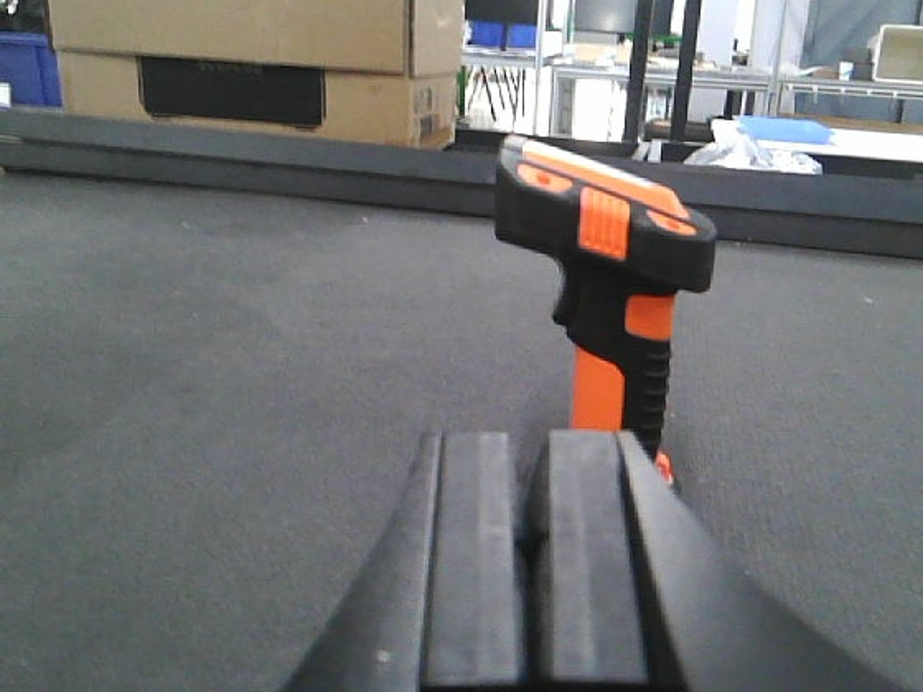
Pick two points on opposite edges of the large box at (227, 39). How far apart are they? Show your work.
True size ~ 53.9 cm
Edge pixels: (52, 26), (459, 57)
Size in the image = sqrt((459 - 52)**2 + (57 - 26)**2) = 408 px
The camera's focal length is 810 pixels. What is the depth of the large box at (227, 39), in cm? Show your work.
Depth = focal length * true size / size in the image = 810 * 53.9 / 408 = 107.0 cm
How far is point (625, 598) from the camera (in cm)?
8.2
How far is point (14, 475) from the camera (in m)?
0.423
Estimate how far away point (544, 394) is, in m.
0.544
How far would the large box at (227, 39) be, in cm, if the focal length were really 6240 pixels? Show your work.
Depth = focal length * true size / size in the image = 6240 * 53.9 / 408 = 824.4 cm
